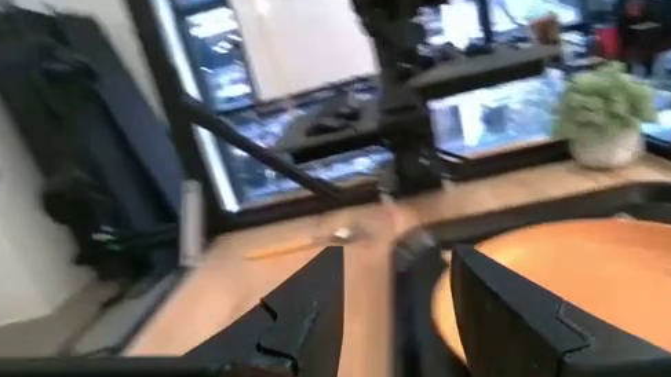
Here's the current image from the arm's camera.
The spot at (477, 79) appears at a camera distance of 107.7 centimetres.
Comparing the spot at (609, 24) with the spot at (491, 363), the nearer to the camera is the spot at (491, 363).
The direct distance between the spot at (477, 79) and the spot at (267, 92) works out to 210.0 centimetres.
The estimated distance from the spot at (363, 347) to the spot at (609, 24) is 249.0 centimetres.
The depth of the spot at (582, 317) is 6.7 centimetres.
Measured from the camera, the spot at (267, 92) is 298.8 centimetres away.
The range from the camera to the spot at (363, 347) is 40.7 centimetres.
The distance between the lens and the spot at (196, 319) is 53.8 centimetres.
